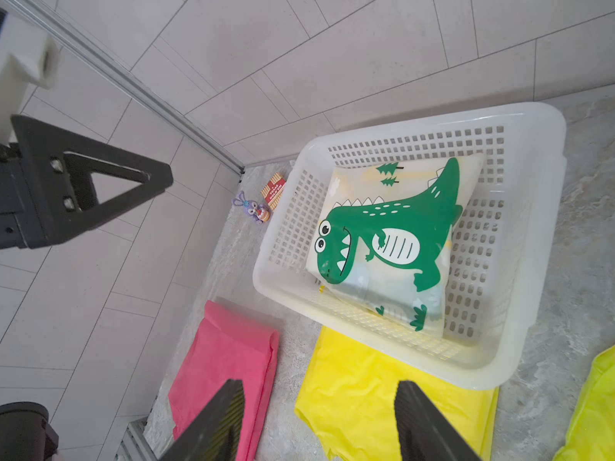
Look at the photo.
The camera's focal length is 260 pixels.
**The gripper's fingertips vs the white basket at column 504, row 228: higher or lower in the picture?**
lower

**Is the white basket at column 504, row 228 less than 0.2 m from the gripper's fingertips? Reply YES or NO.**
NO

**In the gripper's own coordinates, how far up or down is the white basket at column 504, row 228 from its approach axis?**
0.045 m down

